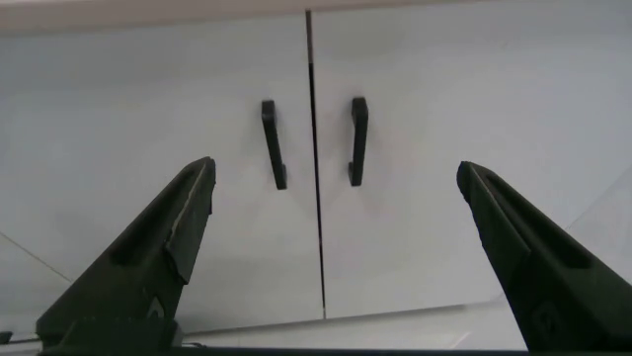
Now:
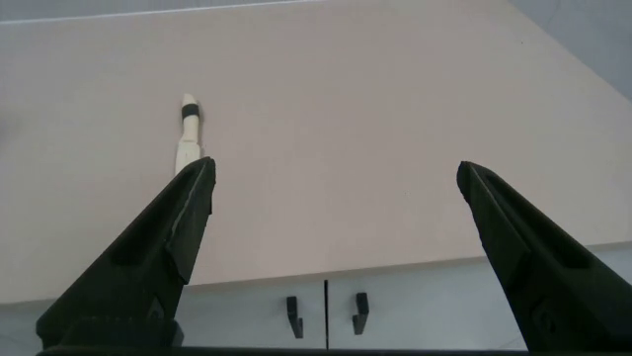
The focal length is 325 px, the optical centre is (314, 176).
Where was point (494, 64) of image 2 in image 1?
out of view
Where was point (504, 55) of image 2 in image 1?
out of view
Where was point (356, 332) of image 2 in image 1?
[354, 184]
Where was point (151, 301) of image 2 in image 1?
on the gripper
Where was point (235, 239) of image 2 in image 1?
out of view
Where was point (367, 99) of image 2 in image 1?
out of view
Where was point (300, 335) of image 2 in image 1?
[283, 185]
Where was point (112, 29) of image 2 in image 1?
out of view
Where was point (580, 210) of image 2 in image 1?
out of view
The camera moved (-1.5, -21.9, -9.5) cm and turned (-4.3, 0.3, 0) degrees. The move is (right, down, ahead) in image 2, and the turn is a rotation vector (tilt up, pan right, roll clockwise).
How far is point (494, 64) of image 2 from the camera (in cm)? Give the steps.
Same point in image 1: out of view, so can't triangulate
Depth by eye ≈ 48.9 cm
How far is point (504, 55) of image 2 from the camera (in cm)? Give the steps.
Same point in image 1: out of view, so can't triangulate
Depth by eye ≈ 50.3 cm
